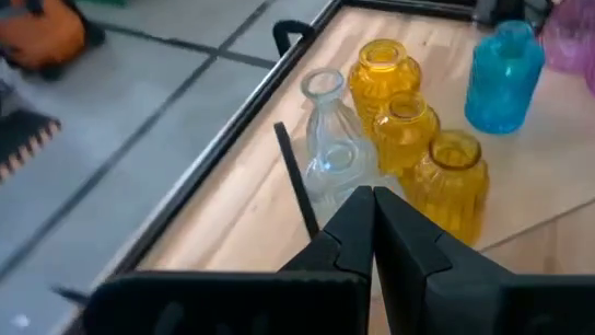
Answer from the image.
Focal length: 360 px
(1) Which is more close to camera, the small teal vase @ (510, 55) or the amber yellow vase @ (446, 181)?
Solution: The amber yellow vase.
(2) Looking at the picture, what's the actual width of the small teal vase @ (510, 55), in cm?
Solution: About 6 centimeters.
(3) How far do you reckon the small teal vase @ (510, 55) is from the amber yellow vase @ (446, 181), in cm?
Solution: About 14 centimeters.
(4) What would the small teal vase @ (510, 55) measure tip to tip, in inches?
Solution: About 4 inches.
